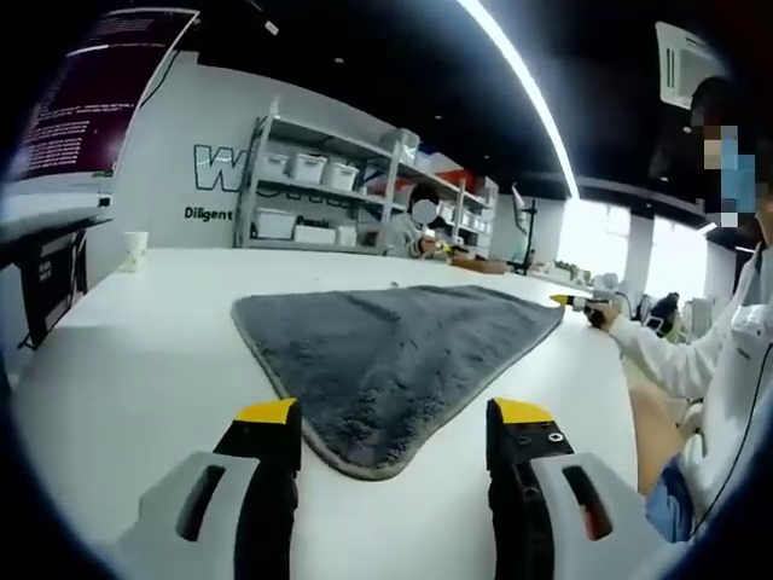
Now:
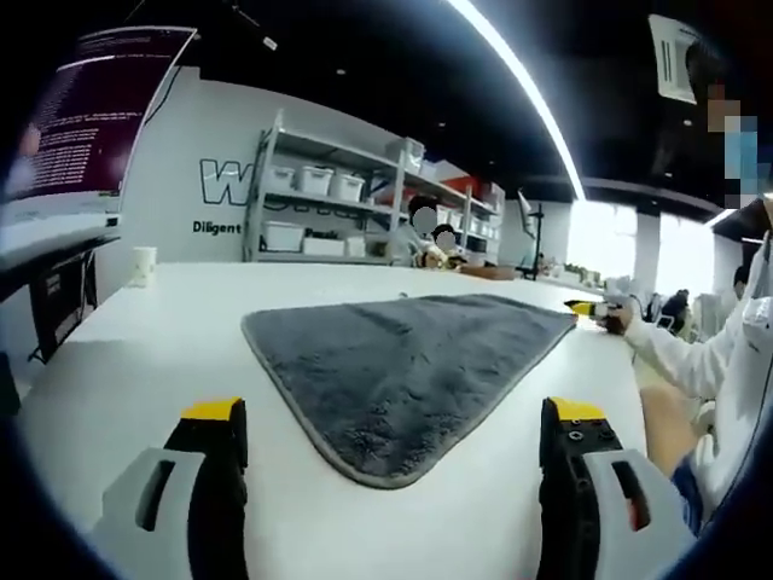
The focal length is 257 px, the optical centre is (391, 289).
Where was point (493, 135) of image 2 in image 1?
[489, 130]
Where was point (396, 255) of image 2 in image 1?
[390, 244]
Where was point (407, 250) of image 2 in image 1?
[401, 240]
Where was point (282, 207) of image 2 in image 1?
[274, 194]
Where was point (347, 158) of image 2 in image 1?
[341, 147]
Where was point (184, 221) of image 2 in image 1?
[175, 207]
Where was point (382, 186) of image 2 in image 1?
[375, 176]
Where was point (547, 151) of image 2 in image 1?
[543, 149]
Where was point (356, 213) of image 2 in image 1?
[349, 202]
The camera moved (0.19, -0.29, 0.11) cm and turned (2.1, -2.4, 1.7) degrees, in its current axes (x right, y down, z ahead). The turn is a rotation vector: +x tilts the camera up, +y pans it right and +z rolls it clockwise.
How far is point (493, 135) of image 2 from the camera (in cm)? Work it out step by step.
In image 1: (489, 130)
Lens distortion: too large to triangulate
Depth by eye ~ 319.5 cm
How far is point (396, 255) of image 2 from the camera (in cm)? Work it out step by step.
In image 1: (390, 244)
Lens distortion: small
Corrected for the turn = (390, 244) rotated by (-2.1, 2.4, -1.7) degrees = (400, 254)
Disparity in x = 400 - 396 = 4 px, too small to triangulate
Depth by eye ~ 193.4 cm
